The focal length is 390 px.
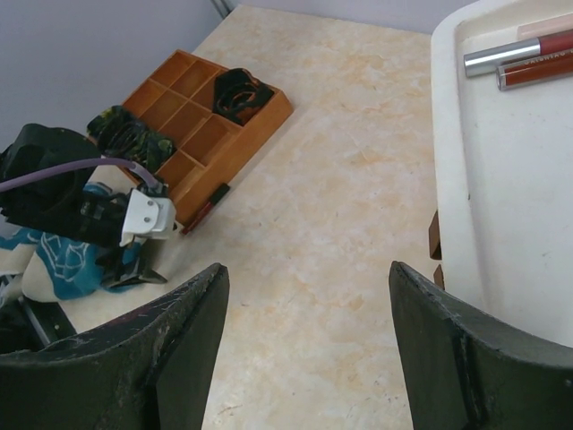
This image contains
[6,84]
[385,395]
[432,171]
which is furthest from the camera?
[6,84]

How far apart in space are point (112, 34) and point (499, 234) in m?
0.891

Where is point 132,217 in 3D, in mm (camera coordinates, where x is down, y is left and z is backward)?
(3, 165, -433)

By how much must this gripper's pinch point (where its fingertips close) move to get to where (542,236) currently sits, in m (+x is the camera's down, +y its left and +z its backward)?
(-0.012, -0.107, -0.017)

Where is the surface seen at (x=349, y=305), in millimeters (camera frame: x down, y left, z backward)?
(104, -74, -443)

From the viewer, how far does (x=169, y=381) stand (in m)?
0.090

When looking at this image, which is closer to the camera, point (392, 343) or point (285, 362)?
point (392, 343)

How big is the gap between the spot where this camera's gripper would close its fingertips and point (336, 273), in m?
0.330

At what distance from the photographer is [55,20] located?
76.2 centimetres

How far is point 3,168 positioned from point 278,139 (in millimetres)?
363

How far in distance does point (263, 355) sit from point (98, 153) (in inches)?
11.40

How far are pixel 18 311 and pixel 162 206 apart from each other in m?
0.424

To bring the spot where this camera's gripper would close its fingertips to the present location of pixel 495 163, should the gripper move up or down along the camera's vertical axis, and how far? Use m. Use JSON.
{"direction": "up", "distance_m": 0.048}

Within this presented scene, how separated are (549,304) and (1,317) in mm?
783

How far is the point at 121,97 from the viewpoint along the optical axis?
89.5 cm

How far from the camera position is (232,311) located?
50.8cm

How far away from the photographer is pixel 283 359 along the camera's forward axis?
0.446m

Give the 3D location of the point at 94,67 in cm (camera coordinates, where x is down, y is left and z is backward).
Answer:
(-30.6, 39.7, -83.6)

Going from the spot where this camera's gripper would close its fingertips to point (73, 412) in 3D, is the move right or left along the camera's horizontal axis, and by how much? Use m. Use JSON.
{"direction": "left", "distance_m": 0.039}

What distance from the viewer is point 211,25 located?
968 millimetres

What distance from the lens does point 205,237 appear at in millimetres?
594

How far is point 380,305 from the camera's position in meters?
0.427

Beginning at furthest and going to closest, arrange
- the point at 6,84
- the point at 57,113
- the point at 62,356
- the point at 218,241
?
the point at 57,113
the point at 6,84
the point at 218,241
the point at 62,356

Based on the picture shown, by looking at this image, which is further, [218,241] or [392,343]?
[218,241]

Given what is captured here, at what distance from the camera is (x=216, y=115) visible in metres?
0.651

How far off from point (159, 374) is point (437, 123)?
18.8 centimetres

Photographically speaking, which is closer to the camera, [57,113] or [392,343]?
[392,343]
